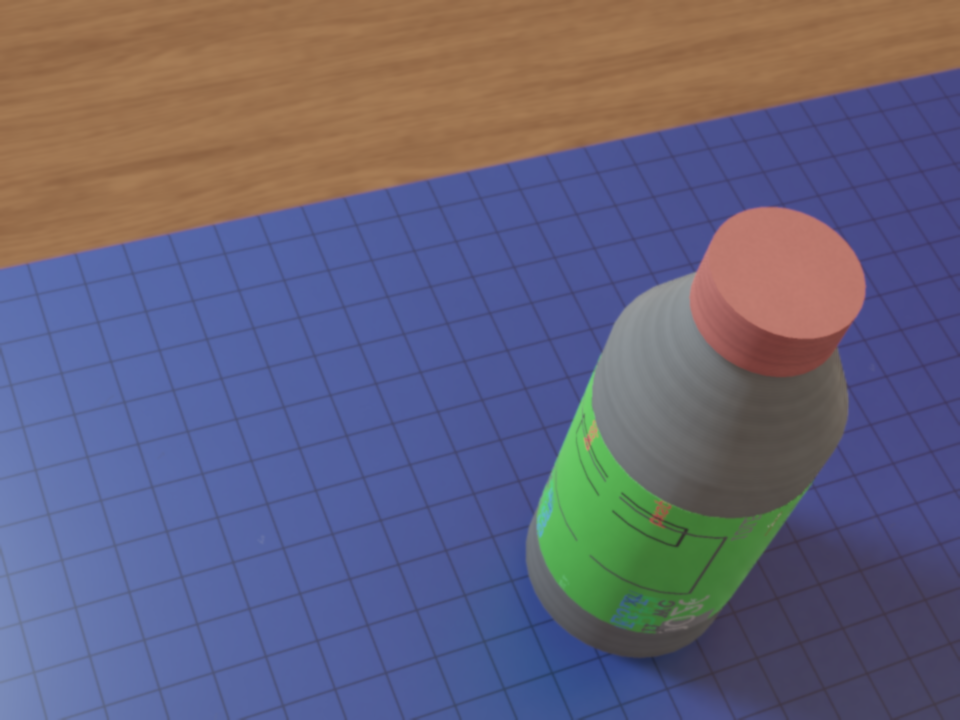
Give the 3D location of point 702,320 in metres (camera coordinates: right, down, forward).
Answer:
(0.042, -0.007, 0.296)

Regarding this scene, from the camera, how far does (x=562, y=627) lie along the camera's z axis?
15.02 inches

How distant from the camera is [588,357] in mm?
426

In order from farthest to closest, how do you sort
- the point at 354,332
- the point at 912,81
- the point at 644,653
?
the point at 912,81
the point at 354,332
the point at 644,653

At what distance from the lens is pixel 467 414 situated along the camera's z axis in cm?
41.0

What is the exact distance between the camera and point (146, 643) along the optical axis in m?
0.36

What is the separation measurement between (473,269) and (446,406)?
4.5 cm

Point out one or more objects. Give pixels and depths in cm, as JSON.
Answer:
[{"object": "bottle", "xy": [697, 435], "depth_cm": 30.6}]

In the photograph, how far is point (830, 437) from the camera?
12.41 inches

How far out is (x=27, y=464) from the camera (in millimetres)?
382

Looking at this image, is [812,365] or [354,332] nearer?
[812,365]

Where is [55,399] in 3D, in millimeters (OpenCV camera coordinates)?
(-105, 10, 392)

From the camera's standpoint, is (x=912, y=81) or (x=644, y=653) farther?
(x=912, y=81)

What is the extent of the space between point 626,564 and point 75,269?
0.17 meters

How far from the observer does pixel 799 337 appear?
285 mm

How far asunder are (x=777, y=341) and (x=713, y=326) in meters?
0.01

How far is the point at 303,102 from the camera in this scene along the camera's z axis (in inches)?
60.91

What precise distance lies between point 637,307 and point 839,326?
49 millimetres
